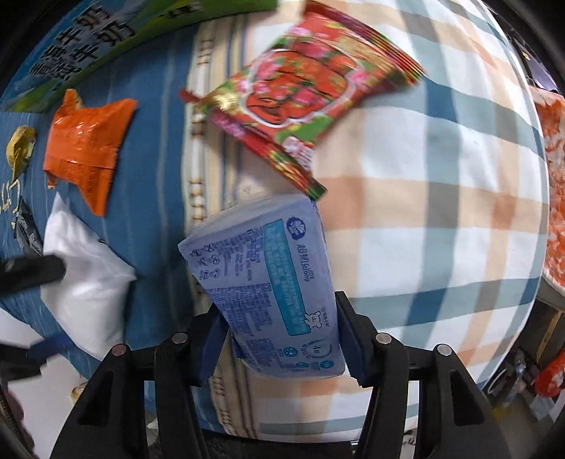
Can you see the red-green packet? yes
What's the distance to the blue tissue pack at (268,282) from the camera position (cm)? 8.6
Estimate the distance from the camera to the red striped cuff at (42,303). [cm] not in this picture
